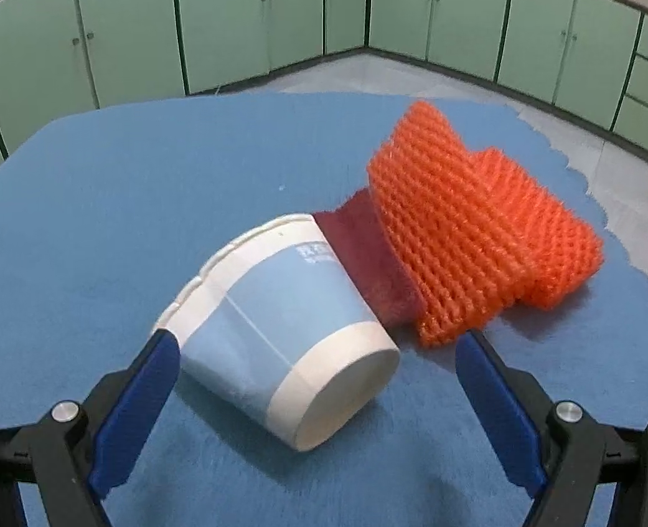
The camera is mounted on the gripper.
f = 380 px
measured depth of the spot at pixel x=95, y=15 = 1.013 meters
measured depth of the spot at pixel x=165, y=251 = 0.203 meters
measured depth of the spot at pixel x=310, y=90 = 1.731 meters
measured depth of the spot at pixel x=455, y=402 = 0.143 meters
